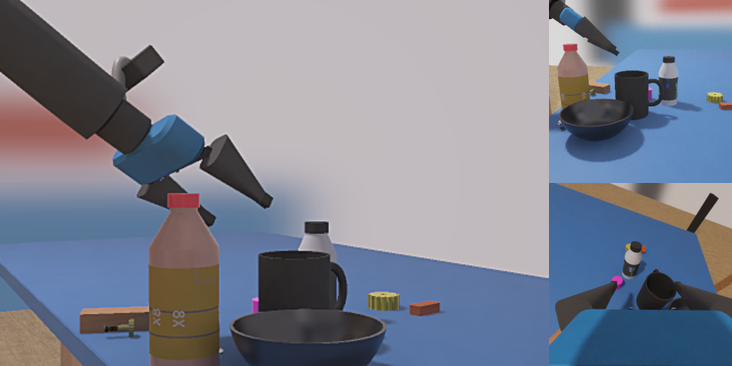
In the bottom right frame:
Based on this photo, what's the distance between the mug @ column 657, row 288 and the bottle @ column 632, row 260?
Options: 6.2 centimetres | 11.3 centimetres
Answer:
11.3 centimetres
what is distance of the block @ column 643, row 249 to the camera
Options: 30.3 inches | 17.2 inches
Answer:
17.2 inches
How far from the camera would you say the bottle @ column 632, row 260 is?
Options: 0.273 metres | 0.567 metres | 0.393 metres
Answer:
0.273 metres
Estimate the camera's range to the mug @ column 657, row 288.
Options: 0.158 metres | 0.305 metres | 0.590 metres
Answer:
0.305 metres
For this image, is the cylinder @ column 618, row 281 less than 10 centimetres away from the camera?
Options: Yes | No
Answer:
No
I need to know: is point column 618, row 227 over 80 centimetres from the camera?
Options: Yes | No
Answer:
No
